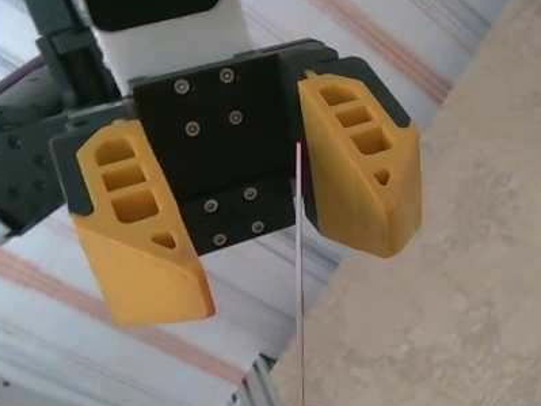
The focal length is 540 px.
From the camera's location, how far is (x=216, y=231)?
204mm

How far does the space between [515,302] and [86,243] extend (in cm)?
38.0

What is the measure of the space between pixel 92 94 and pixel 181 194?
0.100m

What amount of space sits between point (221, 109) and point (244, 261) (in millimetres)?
594

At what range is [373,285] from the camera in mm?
625

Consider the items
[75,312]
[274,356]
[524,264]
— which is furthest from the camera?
[274,356]

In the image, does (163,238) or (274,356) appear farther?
(274,356)

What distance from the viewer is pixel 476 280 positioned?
47.1 centimetres

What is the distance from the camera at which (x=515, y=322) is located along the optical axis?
0.405m

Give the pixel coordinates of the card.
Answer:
[300,289]

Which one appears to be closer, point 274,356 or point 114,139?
point 114,139

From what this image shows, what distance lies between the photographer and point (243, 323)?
78.8cm

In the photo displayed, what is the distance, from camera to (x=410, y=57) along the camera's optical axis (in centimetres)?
76.2

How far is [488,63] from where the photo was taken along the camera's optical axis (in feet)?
2.199

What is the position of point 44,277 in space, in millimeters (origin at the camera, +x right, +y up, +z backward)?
(-297, -99, -714)

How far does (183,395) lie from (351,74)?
2.338ft

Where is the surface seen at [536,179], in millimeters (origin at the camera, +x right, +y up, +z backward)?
(243, 21, -475)

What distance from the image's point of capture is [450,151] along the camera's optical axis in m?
0.637
